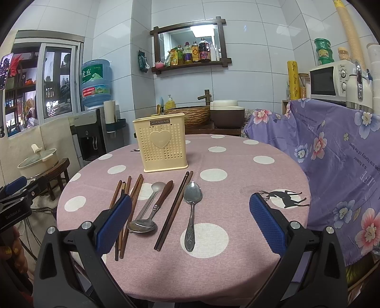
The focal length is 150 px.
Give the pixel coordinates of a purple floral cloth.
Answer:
(332,151)

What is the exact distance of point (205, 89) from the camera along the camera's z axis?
4.214 ft

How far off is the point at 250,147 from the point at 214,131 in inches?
16.58

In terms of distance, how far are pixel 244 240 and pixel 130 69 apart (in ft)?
4.11

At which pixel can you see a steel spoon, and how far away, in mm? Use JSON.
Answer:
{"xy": [193, 208], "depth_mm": 256}

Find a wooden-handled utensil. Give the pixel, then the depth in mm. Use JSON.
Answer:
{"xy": [164, 194], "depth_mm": 295}

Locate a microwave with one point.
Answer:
(330, 80)

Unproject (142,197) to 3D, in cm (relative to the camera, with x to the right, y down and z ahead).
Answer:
(-10.7, 9.8, 30.0)

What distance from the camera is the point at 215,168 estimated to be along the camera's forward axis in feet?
1.35

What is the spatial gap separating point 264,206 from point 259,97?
4.553 feet

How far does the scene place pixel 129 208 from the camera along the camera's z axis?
100mm

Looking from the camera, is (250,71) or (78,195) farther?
(250,71)

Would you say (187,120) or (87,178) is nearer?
(87,178)

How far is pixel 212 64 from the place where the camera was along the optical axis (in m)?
1.16

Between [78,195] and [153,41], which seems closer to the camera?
[78,195]

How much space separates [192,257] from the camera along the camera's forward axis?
0.16 metres

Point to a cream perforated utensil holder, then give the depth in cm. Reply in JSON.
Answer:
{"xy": [162, 147], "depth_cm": 39.6}

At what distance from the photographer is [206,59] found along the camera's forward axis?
1.08 meters

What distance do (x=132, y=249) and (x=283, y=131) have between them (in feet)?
3.22

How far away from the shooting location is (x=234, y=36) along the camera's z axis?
3.357 feet

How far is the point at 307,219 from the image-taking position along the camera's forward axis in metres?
0.18

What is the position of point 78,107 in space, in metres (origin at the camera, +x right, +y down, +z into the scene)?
(-1.016, -0.417, 0.982)

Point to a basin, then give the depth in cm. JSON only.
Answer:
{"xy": [190, 113], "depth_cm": 98.0}
